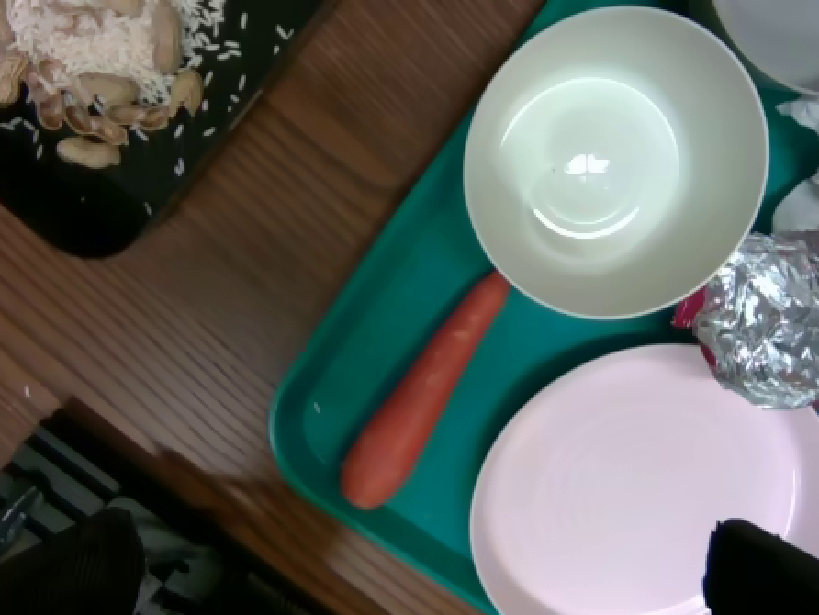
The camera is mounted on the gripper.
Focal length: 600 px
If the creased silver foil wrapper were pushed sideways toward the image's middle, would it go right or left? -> left
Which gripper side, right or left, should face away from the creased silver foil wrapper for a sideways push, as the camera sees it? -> left
